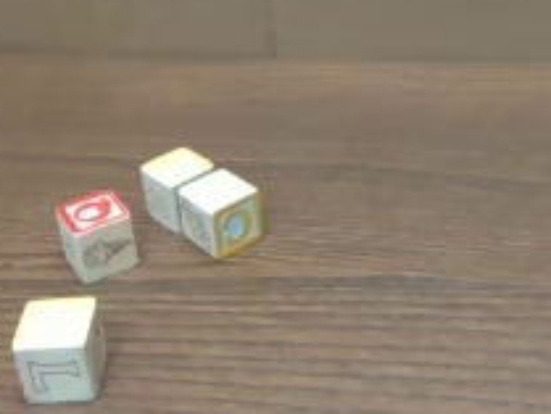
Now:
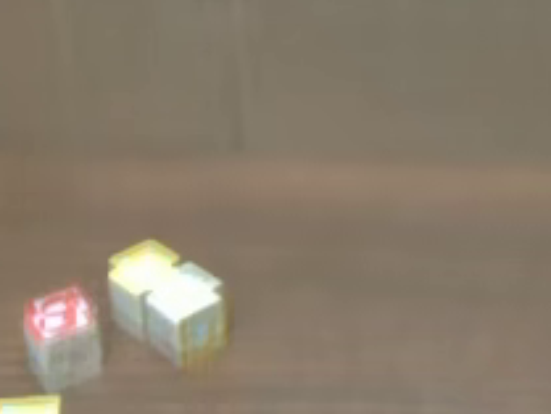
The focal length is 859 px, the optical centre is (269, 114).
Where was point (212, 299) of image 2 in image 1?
[245, 195]
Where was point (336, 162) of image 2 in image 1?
[370, 59]
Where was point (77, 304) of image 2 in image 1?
[111, 196]
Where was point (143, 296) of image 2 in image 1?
[176, 189]
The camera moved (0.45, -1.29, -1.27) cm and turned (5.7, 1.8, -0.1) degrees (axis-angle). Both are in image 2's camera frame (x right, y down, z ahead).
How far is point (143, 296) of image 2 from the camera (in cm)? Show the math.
Match in image 1: (176, 189)
Lens distortion: small
Without the rotation = (176, 189) rotated by (-5.7, -1.8, 0.1) degrees = (147, 276)
Parallax in y = 276 - 296 = -20 px
Pixels from centre = 276 - 114 = 162 px
Depth = (focal length × move down - pixels from centre × move ahead) / parallax = (859 × (-1.29) - 162 × (-1.27)) / (-20) = (-1108.11 - (-205.74)) / (-20) = -902.37 / (-20) = 45.1 cm
